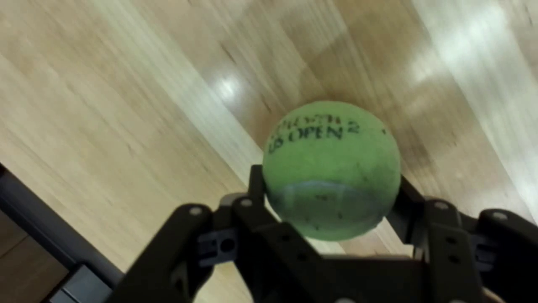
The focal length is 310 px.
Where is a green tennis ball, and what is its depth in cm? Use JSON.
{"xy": [332, 160], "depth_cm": 11.7}
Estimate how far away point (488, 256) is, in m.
0.113
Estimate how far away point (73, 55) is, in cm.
19.5
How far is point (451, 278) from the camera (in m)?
0.076
